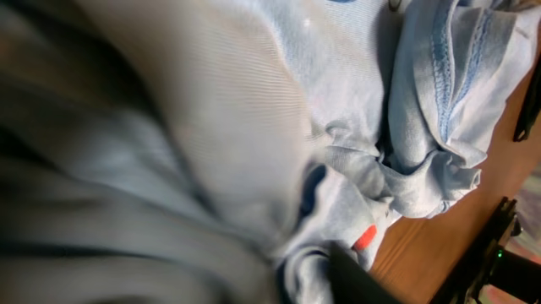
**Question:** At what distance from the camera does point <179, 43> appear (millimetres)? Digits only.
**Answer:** 74

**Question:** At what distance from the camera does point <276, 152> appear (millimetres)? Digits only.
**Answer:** 97

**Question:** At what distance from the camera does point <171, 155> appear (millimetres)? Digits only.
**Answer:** 79

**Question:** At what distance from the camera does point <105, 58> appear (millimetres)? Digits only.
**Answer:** 72

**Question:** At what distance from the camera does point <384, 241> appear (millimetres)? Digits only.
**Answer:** 238

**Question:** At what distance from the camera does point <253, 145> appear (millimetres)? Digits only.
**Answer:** 92

